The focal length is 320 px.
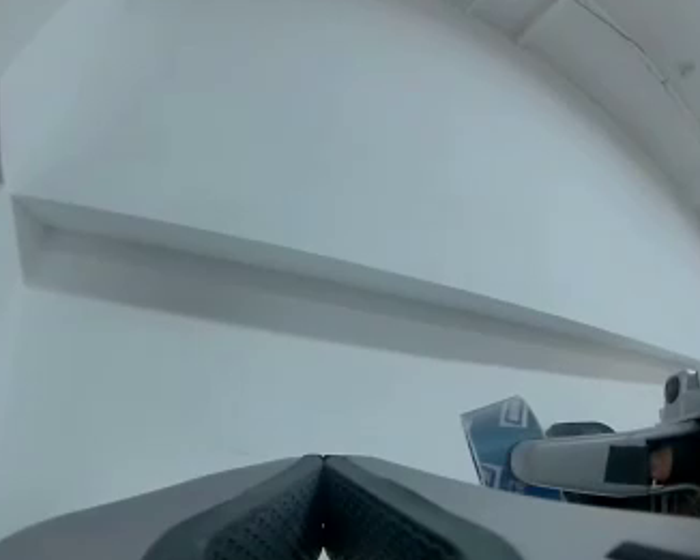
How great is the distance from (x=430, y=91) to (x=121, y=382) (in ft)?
4.03

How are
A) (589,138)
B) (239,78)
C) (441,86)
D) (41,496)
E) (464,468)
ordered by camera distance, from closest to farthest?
(41,496) < (239,78) < (464,468) < (441,86) < (589,138)

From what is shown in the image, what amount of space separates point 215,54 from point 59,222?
22.73 inches

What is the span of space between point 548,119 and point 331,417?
1582mm

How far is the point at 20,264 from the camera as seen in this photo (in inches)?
20.17

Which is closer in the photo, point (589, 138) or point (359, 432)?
point (359, 432)

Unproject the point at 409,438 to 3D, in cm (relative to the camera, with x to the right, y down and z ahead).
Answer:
(16.1, 41.6, 79.4)

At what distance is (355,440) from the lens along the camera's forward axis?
740mm

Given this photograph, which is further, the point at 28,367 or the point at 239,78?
the point at 239,78

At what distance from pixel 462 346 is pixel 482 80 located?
41.83 inches

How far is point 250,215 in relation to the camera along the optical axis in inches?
24.95

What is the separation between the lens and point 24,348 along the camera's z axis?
19.76 inches

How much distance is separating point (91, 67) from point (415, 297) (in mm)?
1031

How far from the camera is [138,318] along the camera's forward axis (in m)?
0.63

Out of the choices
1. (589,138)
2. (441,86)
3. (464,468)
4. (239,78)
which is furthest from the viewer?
(589,138)

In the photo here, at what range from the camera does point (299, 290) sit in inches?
31.32

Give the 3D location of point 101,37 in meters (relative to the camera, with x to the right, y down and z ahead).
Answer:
(-0.632, -0.656, 0.600)

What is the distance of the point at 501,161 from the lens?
40.99 inches

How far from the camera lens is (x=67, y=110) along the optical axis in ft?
1.73

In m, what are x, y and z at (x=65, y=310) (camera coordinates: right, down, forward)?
(-0.630, 0.061, 0.565)

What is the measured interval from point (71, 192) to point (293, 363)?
607 millimetres

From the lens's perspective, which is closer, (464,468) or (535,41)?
(464,468)

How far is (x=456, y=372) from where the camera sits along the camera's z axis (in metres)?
0.91
